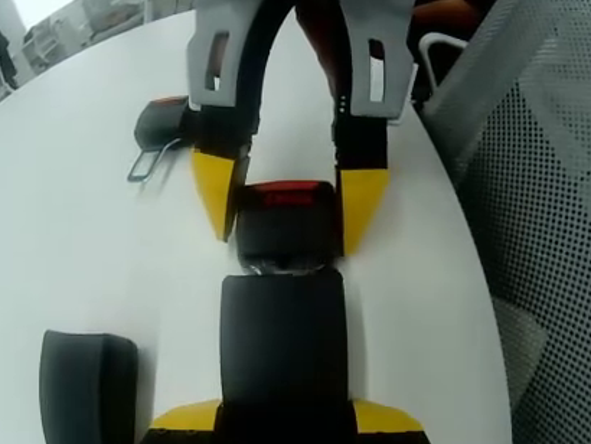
What's the depth to pixel (x=68, y=424)?
About 0.088 m
What's the camera depth reading for pixel (x=77, y=94)?
About 0.340 m
Find the distance between pixel (x=146, y=303) and pixel (x=211, y=242).
About 0.052 m
In this image, which is closer: pixel (x=284, y=75) or pixel (x=211, y=242)?
Pixel (x=211, y=242)
